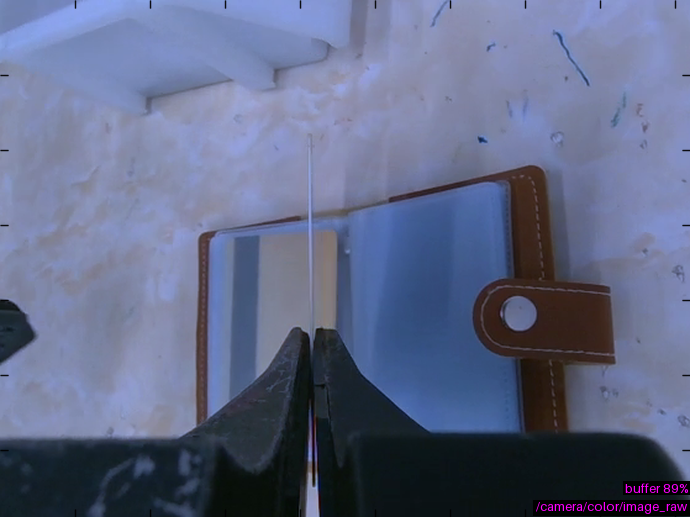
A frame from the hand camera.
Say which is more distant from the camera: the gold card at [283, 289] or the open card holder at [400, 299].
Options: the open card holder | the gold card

the gold card

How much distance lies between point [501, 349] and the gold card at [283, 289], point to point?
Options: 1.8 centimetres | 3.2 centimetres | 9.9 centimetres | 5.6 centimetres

9.9 centimetres

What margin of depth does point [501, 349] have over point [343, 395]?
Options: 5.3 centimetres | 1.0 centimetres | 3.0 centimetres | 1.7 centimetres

5.3 centimetres

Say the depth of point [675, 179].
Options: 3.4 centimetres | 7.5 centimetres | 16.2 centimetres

16.2 centimetres

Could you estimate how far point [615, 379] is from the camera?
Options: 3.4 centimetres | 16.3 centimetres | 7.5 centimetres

16.3 centimetres

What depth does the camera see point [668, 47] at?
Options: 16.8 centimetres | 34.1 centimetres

16.8 centimetres

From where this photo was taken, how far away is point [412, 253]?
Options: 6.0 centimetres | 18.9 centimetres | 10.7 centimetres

18.9 centimetres

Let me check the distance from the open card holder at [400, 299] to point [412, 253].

1.7 centimetres.

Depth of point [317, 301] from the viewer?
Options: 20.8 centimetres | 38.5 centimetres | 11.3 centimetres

20.8 centimetres

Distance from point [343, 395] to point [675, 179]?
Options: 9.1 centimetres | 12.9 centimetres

12.9 centimetres

